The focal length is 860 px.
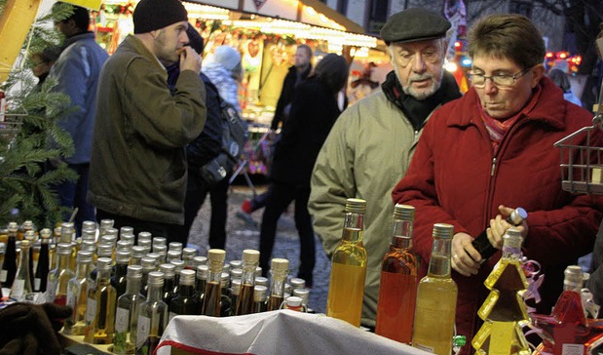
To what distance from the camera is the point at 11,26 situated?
3296 millimetres

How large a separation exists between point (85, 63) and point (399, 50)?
2.90 metres

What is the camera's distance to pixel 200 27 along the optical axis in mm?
11951

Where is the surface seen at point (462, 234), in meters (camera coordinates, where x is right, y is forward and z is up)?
(0.50, 2.65, -0.18)

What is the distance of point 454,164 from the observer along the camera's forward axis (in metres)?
2.93

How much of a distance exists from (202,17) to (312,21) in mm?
1777

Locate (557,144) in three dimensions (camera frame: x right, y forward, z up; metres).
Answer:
(0.54, 1.80, 0.07)

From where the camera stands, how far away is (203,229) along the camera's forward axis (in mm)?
9230

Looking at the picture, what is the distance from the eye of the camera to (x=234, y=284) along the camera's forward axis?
243cm

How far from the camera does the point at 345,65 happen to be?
6904mm

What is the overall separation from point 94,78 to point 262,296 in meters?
3.76

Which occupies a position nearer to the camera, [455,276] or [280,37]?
[455,276]

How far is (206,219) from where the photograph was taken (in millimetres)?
9855

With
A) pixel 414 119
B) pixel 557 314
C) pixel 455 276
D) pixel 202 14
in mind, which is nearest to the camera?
pixel 557 314

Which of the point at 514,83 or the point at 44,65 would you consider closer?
the point at 514,83

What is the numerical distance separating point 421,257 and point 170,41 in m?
1.79

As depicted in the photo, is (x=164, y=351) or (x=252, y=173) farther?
(x=252, y=173)

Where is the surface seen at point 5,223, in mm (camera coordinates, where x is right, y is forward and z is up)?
(-1394, 4046, -218)

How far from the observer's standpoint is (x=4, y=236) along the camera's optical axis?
133 inches

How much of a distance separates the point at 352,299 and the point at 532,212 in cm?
104

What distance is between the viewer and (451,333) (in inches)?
77.6

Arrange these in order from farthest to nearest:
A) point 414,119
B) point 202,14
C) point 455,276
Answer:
1. point 202,14
2. point 414,119
3. point 455,276

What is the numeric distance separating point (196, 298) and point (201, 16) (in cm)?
876
